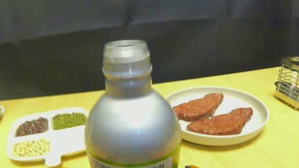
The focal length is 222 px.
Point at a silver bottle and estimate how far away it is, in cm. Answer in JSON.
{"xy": [133, 140], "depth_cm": 10.6}
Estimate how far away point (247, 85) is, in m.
0.53
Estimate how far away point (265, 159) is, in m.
0.25
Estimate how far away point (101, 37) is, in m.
0.60
